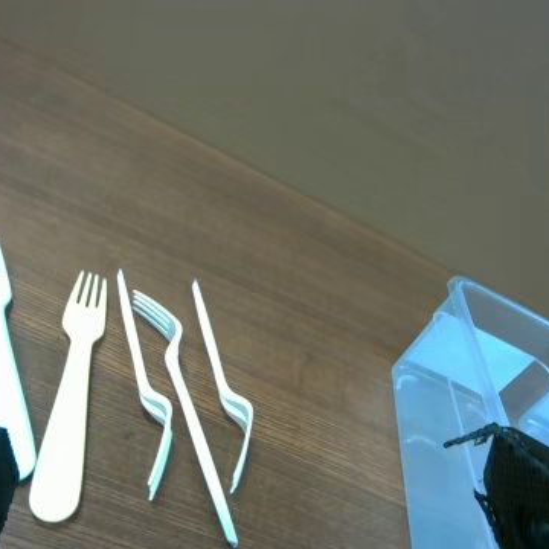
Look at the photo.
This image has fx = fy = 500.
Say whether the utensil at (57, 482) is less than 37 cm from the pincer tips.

yes

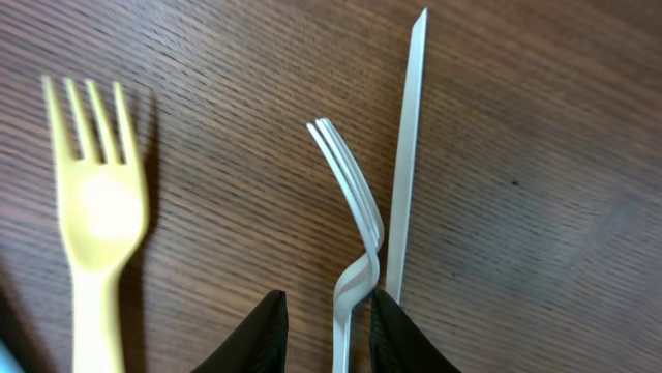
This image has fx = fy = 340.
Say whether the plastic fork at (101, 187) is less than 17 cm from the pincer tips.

yes

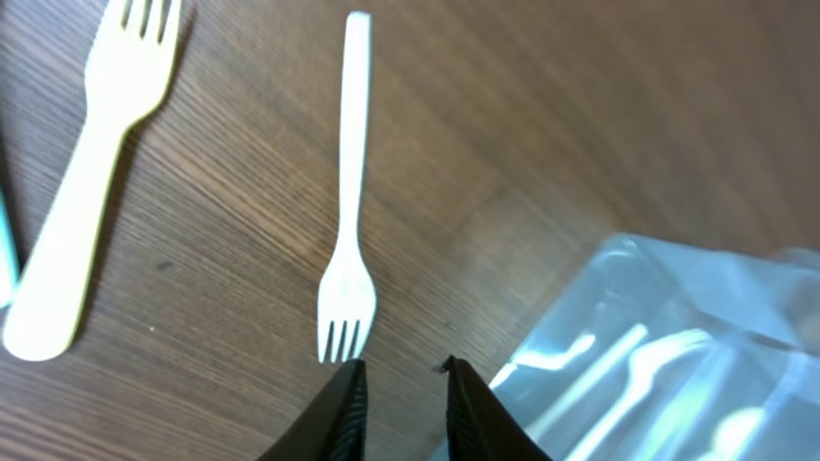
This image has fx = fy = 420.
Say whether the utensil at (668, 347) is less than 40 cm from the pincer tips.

yes

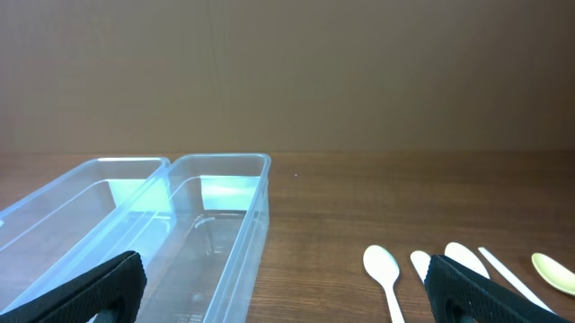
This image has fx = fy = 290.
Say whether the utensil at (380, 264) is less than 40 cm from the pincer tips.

yes

